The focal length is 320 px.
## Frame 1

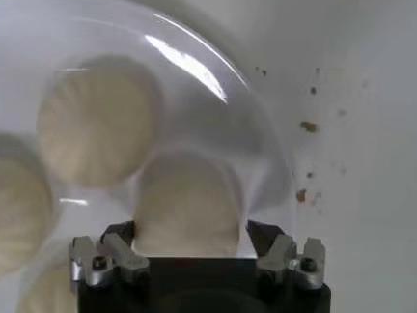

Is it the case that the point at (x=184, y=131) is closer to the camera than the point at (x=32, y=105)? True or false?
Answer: False.
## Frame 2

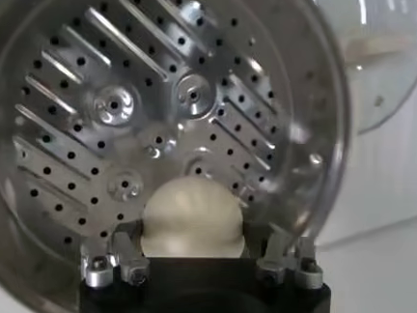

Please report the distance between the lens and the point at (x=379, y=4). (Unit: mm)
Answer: About 499 millimetres.
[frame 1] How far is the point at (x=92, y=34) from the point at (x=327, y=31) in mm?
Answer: About 184 millimetres.
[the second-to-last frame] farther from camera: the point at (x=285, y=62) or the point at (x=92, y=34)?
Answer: The point at (x=285, y=62).
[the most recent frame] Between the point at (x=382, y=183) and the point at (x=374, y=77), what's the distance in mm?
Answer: About 200 millimetres.
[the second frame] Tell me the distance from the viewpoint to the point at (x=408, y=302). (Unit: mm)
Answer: About 482 millimetres.
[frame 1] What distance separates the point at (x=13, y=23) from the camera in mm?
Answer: About 195 millimetres.
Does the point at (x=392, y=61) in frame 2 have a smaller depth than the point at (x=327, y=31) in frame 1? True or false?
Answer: False.
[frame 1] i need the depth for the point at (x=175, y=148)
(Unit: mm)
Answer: About 256 millimetres.
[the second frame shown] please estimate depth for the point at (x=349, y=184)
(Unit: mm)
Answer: About 584 millimetres.
